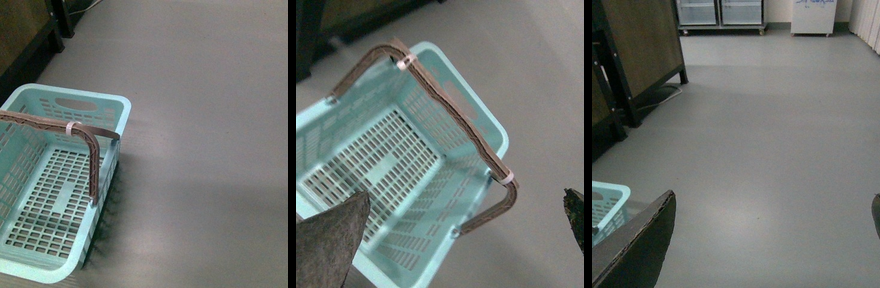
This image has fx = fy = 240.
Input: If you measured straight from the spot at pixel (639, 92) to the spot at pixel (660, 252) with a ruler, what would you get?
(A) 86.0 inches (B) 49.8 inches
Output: B
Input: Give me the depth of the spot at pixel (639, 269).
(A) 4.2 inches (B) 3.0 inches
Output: B
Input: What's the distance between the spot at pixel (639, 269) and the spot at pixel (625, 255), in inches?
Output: 0.4 inches
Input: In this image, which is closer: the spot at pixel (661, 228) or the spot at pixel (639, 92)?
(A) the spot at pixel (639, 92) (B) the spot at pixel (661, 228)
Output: B
